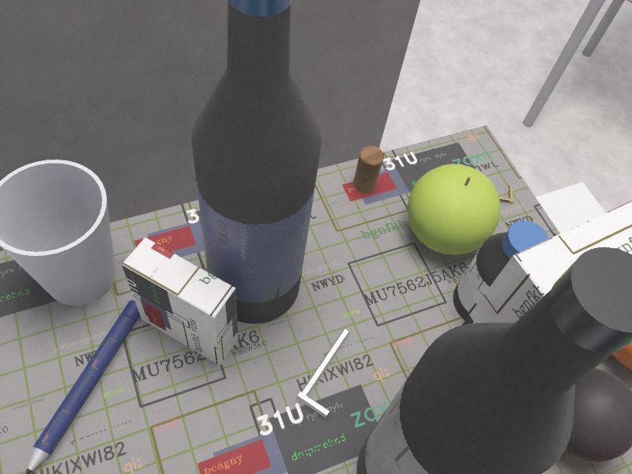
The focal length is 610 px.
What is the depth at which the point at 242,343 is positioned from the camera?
1.603ft

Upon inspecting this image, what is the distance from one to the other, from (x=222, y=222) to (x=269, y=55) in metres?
0.12

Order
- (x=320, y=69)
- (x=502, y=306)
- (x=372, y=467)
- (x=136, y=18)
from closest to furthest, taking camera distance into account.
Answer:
(x=502, y=306)
(x=372, y=467)
(x=136, y=18)
(x=320, y=69)

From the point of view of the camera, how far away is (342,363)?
48.7cm

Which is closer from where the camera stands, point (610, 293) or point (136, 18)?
point (610, 293)

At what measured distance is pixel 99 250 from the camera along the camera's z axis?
441 millimetres

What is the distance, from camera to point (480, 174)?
0.52 metres

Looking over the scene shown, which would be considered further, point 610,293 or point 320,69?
point 320,69

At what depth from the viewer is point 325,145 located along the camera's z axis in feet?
3.30

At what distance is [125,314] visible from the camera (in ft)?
1.57

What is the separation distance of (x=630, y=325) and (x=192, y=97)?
697 mm

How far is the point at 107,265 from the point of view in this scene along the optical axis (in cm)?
47.1

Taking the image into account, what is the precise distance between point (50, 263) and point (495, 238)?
12.54 inches

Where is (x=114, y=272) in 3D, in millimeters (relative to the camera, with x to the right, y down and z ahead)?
(-165, 30, 503)

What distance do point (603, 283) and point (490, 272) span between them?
0.870 feet

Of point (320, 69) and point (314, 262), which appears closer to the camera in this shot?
point (314, 262)

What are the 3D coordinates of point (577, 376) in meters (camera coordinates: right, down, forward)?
(0.094, 0.050, 0.220)

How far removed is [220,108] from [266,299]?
0.594 ft

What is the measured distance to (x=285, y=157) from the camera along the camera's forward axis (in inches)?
13.15

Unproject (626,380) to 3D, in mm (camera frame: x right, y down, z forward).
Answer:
(255, 118, 502)

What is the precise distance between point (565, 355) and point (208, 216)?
0.24m

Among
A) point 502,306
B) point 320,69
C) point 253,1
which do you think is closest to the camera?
point 253,1

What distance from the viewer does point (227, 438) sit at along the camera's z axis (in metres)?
0.45
